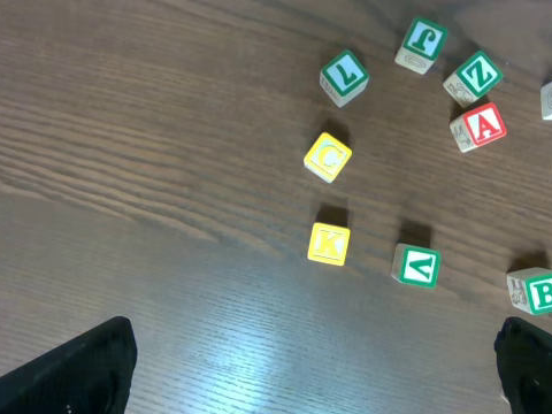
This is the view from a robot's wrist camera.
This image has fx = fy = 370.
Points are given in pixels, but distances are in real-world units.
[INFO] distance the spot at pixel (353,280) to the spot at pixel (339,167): 10.2 cm.
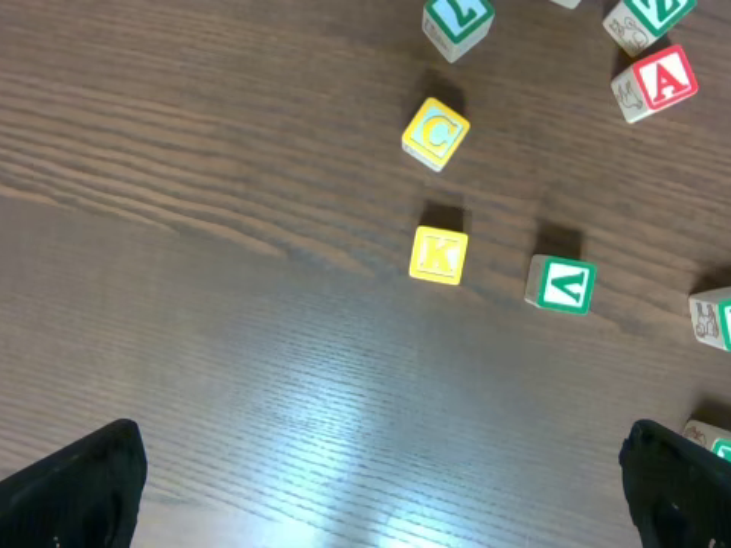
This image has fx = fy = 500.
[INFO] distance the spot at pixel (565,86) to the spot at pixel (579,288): 12.8 cm.
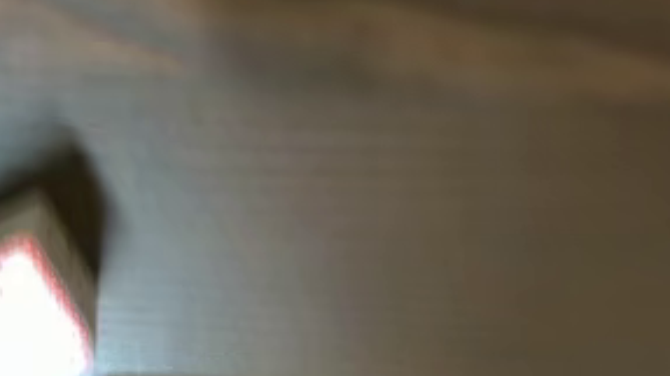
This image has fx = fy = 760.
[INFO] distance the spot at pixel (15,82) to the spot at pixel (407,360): 12.5 cm.
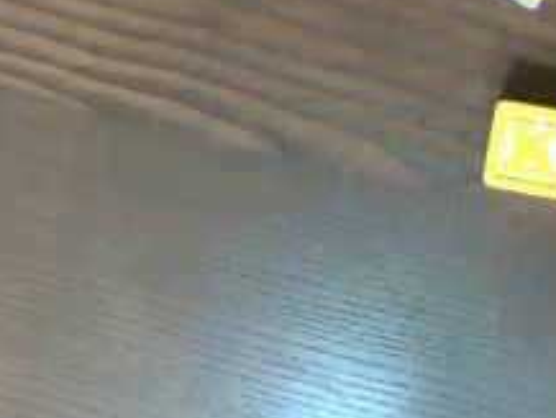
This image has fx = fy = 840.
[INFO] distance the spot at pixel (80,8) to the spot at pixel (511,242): 19.2 cm.
